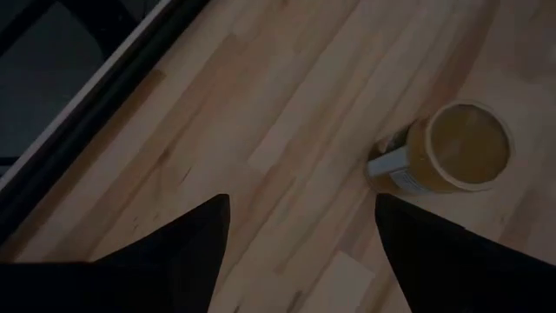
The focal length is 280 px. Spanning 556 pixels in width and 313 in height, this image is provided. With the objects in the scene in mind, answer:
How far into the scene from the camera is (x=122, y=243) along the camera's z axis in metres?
0.26

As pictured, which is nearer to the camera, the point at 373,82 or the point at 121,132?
the point at 121,132

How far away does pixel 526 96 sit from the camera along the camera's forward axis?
0.31 meters

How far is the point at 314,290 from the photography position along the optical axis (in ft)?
0.85

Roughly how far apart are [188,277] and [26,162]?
27.0cm

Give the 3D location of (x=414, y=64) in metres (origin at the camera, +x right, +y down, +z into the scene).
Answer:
(0.146, -0.102, 0.303)

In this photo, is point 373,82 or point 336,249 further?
point 373,82

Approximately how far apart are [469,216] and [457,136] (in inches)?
5.92

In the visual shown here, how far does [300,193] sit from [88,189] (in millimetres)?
199

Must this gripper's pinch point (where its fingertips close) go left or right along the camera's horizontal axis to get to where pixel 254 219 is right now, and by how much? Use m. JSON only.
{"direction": "left", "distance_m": 0.035}

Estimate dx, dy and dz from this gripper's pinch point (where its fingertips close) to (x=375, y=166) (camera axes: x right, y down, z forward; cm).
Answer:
(7.5, -1.2, 14.0)

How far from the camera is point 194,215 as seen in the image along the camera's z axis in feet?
0.28

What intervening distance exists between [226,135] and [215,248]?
0.653 feet

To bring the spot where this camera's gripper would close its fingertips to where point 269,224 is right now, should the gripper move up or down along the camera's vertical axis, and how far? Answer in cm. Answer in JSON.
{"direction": "down", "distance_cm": 4.3}

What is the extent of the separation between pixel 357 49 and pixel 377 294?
0.815 ft

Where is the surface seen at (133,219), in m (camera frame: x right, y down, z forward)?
(-0.136, 0.056, 0.259)

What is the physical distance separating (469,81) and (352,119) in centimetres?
14.1

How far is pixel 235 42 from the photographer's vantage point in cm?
29.3

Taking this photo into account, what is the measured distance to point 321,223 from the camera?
0.27 m

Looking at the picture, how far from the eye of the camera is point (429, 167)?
0.17m

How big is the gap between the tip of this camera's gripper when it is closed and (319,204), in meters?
0.17

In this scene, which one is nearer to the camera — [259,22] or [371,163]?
[371,163]

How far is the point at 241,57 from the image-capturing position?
291mm

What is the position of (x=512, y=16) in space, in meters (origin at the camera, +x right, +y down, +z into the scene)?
(0.268, -0.164, 0.321)

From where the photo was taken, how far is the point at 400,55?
0.30 m
